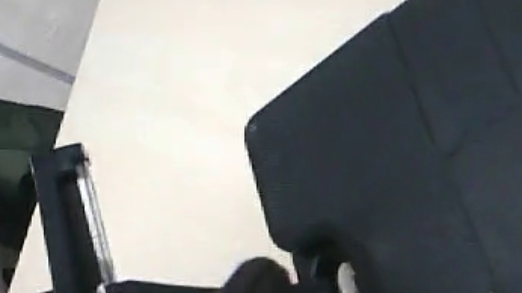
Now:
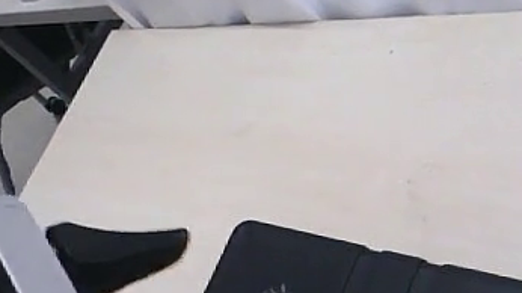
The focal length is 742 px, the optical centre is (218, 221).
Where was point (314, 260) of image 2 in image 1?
[390, 122]
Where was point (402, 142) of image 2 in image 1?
out of view
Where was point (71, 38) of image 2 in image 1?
out of view
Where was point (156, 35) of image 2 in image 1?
out of view
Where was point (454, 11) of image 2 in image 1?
out of view
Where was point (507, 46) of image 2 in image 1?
out of view
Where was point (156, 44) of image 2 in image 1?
out of view
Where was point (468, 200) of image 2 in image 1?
out of view
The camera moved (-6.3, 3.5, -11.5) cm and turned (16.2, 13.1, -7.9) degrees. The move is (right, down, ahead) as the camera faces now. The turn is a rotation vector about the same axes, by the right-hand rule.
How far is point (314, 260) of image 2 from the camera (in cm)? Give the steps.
Match in image 1: (390, 122)
Lens distortion: small
Corrected for the turn = (390, 122) rotated by (-16.2, -13.1, 7.9) degrees = (214, 346)
Parallax in x = 214 - 314 = -100 px
Pixels from centre = 214 - 218 = -4 px
Depth = (focal length * move right - pixels from centre * move ahead) / parallax = (742 * (-6.3) - (-4) * (-11.5)) / (-100) = (-4674.6 - 46) / (-100) = -4720.6 / (-100) = 47.2 cm
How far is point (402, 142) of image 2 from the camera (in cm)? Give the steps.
Match in image 1: out of view, so can't triangulate
Depth ~ 55.6 cm
